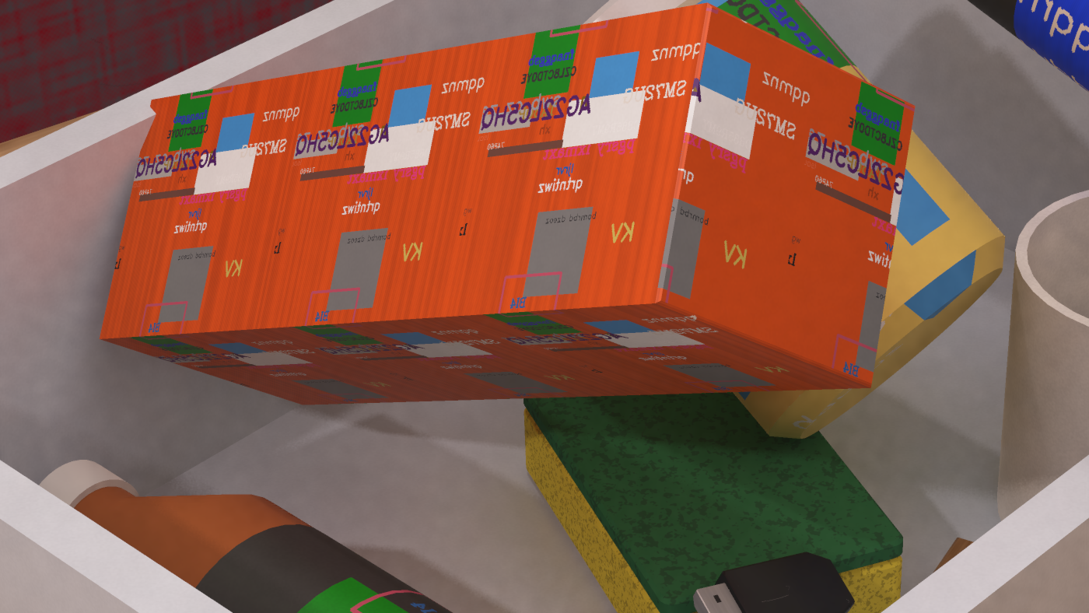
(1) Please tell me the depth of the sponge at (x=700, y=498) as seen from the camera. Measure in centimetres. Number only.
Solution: 75.6
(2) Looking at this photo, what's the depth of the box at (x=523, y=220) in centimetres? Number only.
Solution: 63.3
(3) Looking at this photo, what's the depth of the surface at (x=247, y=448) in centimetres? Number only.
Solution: 83.1
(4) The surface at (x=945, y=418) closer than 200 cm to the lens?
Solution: yes
